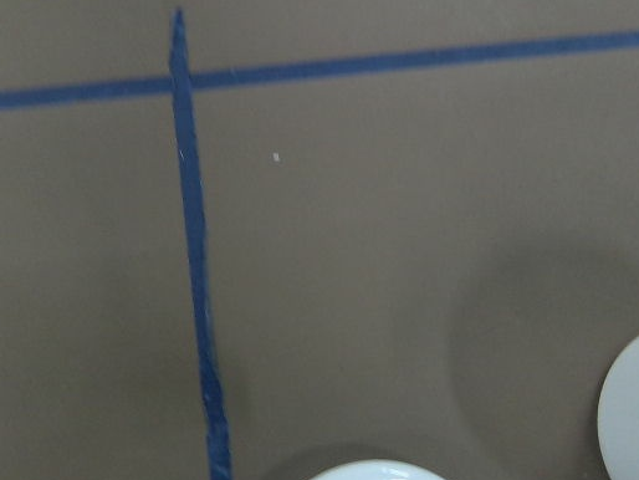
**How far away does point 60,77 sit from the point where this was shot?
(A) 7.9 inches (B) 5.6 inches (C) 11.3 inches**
C

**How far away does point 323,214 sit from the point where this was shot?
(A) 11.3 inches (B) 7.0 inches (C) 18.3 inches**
A

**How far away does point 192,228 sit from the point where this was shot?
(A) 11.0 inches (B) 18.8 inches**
A

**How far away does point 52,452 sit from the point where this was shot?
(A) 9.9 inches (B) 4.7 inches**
A

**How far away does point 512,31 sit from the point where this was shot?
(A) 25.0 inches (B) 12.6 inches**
B

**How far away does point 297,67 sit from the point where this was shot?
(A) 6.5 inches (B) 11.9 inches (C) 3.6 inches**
B

